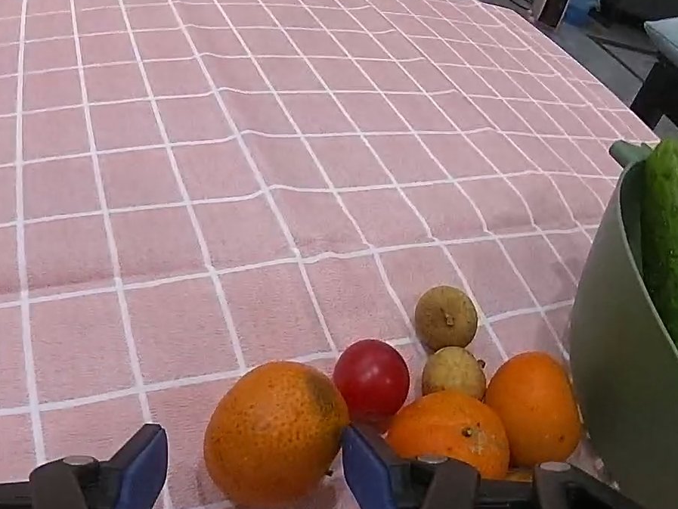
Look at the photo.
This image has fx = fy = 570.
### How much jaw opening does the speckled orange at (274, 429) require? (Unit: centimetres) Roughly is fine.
4 cm

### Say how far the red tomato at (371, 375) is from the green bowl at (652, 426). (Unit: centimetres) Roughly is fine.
10 cm

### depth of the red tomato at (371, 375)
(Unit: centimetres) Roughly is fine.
19 cm

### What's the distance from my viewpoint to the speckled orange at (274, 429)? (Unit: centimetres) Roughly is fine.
15 cm

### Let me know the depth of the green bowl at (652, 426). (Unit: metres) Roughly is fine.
0.15 m

